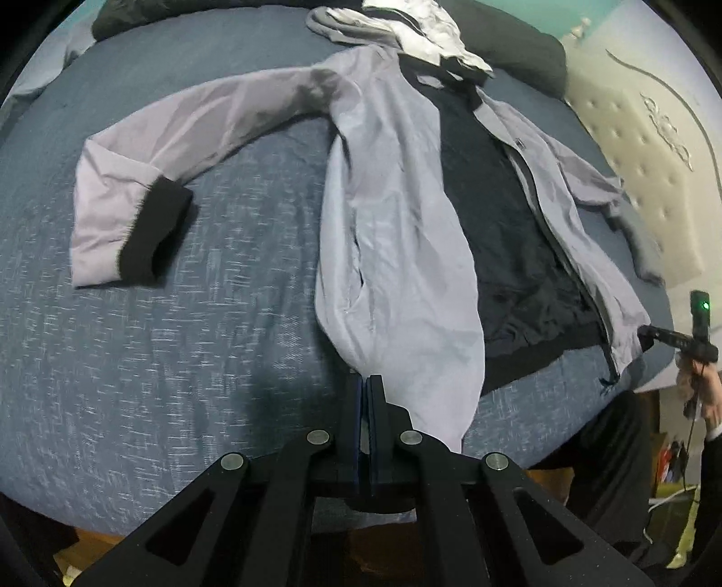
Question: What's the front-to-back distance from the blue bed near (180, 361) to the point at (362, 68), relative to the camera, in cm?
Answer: 11.6 cm farther.

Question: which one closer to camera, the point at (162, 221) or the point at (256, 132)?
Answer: It's the point at (162, 221).

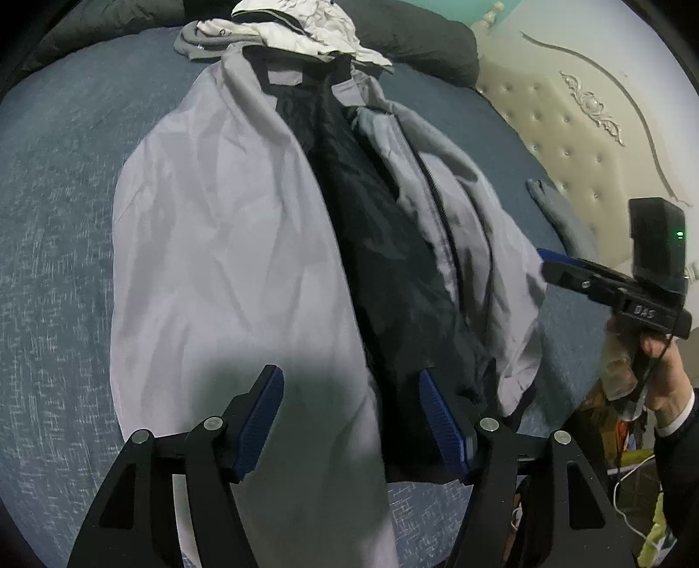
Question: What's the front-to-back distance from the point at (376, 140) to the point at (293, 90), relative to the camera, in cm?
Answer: 12.1 cm farther.

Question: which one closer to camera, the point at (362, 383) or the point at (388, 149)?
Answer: It's the point at (362, 383).

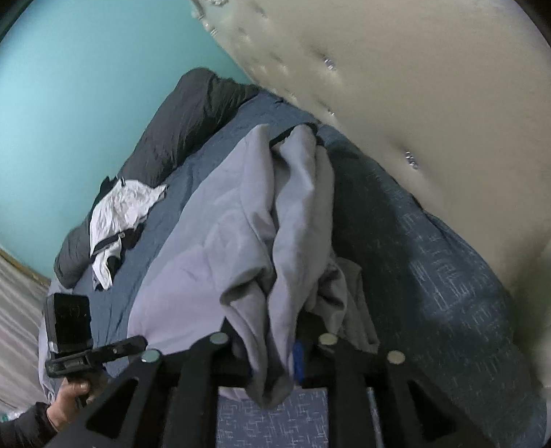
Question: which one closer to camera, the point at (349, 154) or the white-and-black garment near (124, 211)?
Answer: It's the point at (349, 154).

